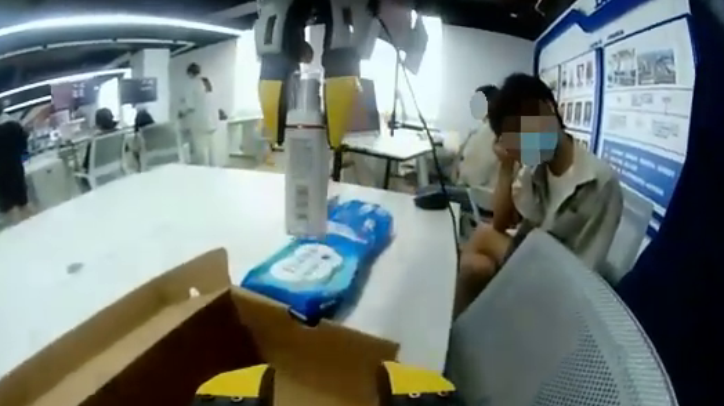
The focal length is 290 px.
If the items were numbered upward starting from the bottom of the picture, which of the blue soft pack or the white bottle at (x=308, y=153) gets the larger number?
the white bottle
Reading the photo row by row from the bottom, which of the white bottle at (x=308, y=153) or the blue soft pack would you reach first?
the blue soft pack
